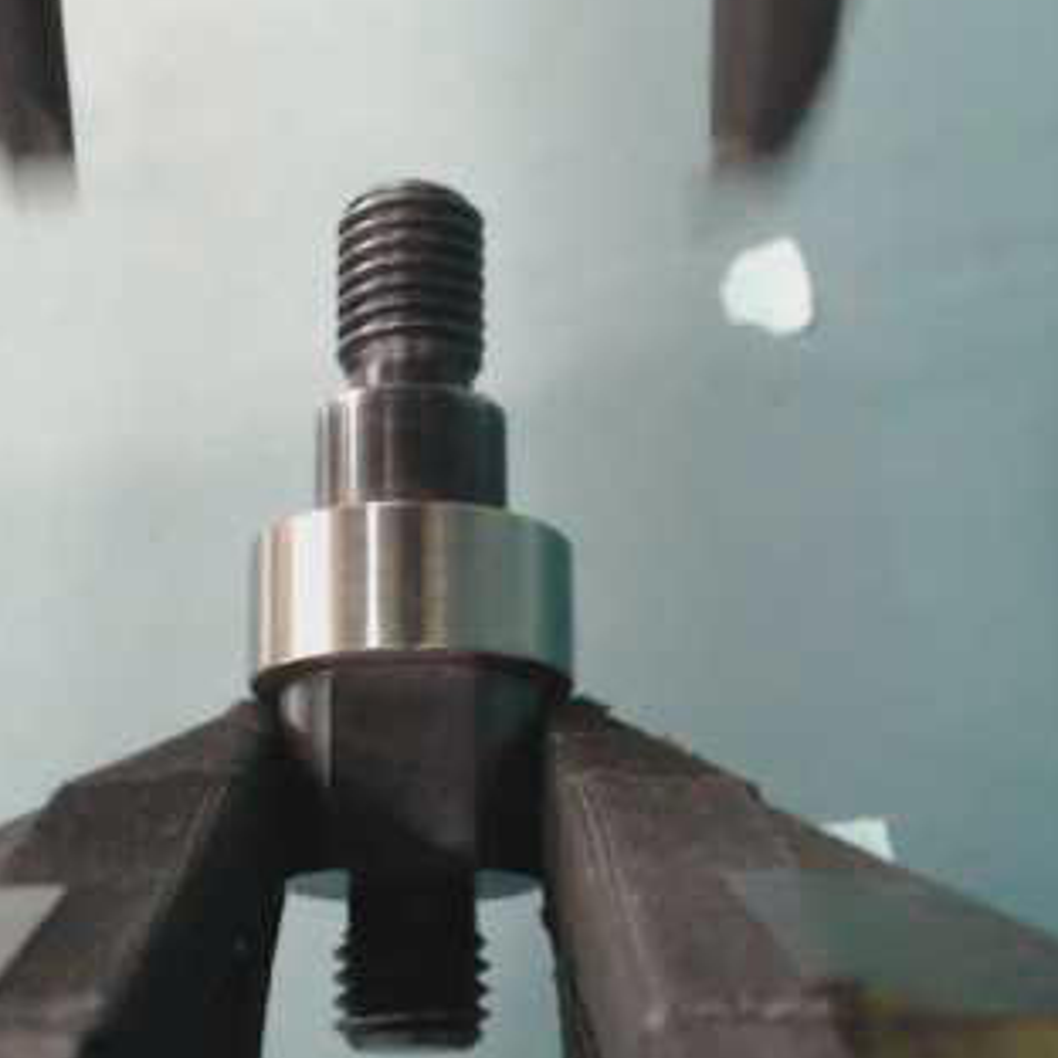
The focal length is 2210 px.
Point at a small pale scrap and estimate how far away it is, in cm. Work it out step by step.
Pixel: (768, 286)
Endpoints: (720, 288), (812, 288)
Size in pixels = 812 - 720 = 92 px
Actual size ≈ 1.2 cm
Depth = focal length · actual size / size in pixels = 2210 · 1.2 / 92 = 28.8 cm
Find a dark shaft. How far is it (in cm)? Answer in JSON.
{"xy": [408, 398], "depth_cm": 15.9}
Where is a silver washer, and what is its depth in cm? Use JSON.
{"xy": [408, 588], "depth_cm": 15.4}
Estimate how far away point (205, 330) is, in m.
0.295
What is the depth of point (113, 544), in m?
0.277
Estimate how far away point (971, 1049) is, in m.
0.076
